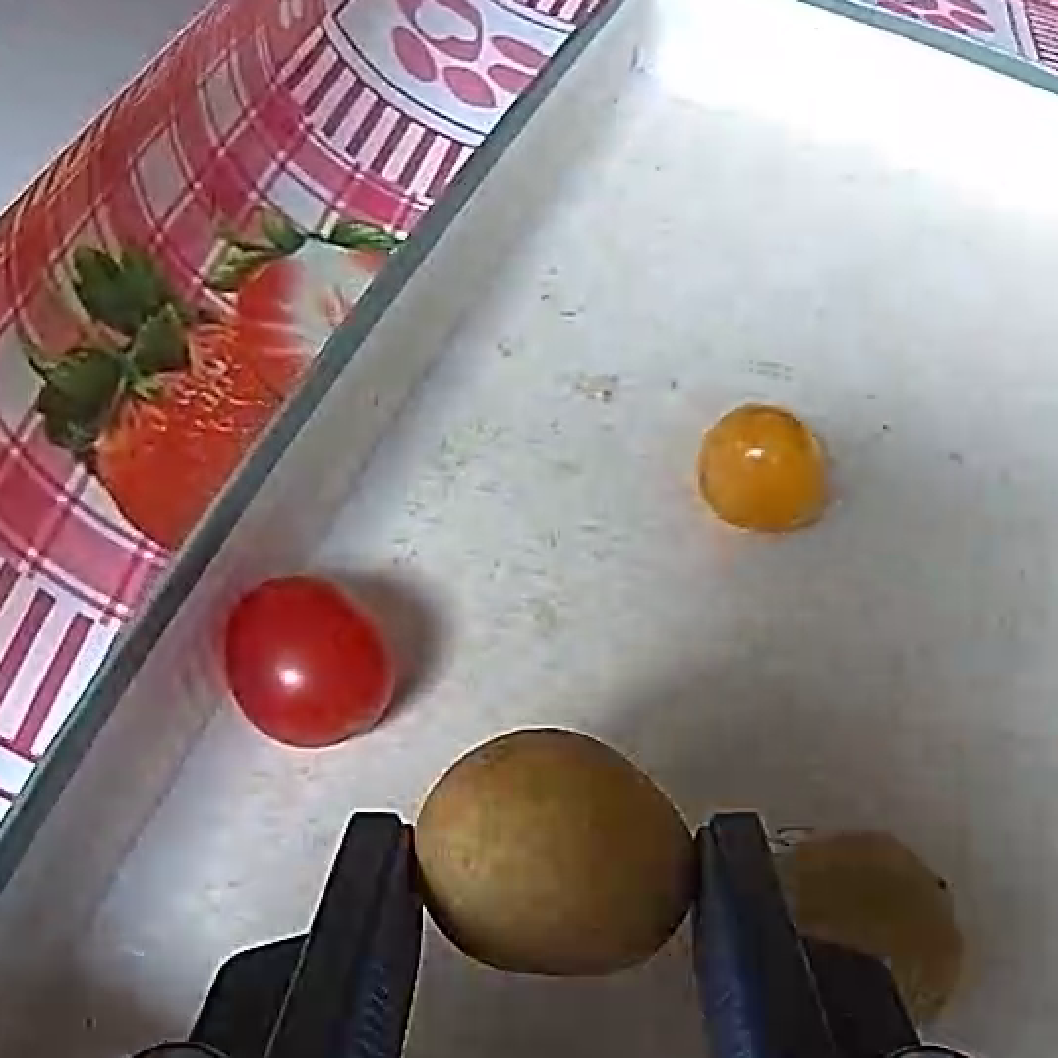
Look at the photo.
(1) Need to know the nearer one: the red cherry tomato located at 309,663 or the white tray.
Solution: red cherry tomato
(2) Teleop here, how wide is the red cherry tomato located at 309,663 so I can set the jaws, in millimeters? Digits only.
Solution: 21
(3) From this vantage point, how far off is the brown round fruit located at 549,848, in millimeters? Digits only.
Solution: 109
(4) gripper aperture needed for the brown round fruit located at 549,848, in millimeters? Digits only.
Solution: 27
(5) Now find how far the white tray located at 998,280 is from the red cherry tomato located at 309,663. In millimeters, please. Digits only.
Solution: 185
